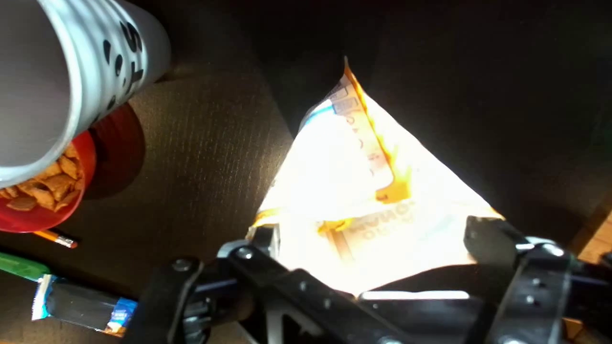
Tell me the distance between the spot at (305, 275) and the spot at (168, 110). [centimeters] About 25.4 centimeters.
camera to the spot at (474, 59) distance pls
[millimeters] Around 301 millimeters.
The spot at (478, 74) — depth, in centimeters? It's roughly 30.6 centimeters from the lens.
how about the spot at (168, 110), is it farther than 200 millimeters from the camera Yes
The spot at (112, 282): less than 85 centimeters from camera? Yes
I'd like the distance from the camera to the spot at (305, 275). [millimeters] It's 96 millimeters away.
